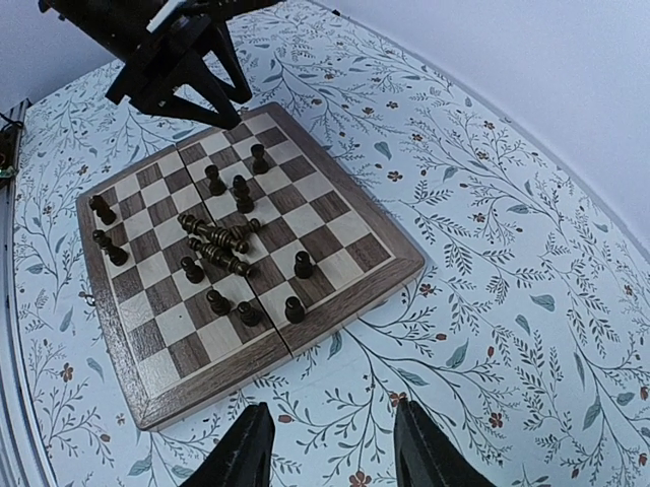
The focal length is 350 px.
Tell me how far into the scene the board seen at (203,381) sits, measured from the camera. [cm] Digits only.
24.2
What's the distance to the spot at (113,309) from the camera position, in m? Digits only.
0.272
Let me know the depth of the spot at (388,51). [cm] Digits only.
55.7
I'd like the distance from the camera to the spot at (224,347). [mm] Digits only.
259
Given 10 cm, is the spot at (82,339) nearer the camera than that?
No.
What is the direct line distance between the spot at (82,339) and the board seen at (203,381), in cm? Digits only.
15.3
